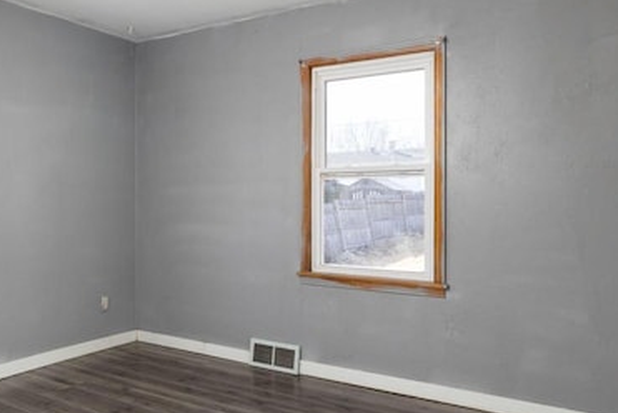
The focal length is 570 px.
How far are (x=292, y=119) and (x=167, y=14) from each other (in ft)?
4.26

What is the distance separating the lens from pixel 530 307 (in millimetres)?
3550

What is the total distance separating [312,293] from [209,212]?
1.14 m

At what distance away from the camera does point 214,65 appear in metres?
4.67

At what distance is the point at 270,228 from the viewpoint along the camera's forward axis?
4433mm

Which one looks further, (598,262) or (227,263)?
(227,263)

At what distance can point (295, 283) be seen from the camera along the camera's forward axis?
14.2 feet

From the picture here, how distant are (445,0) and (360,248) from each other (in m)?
1.75

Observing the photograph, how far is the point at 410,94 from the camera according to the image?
3968 millimetres

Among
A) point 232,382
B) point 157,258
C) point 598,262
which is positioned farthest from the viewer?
point 157,258

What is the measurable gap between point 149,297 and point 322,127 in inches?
86.6

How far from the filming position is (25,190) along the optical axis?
405 centimetres

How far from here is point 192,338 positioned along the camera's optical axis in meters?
4.76

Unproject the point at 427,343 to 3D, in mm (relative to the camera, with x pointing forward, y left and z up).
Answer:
(3835, -757, -897)

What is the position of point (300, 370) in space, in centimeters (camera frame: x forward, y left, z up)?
(425, 7, -122)

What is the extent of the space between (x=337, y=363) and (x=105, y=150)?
260cm

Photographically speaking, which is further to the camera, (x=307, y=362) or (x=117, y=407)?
(x=307, y=362)

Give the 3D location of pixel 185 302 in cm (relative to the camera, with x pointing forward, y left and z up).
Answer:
(480, 107, -82)

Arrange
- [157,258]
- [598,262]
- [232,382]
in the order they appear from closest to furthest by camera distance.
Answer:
[598,262]
[232,382]
[157,258]

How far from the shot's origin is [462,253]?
3742 millimetres

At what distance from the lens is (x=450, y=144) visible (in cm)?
376

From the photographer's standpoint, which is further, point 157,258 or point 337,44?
point 157,258

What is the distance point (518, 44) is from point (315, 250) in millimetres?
1910
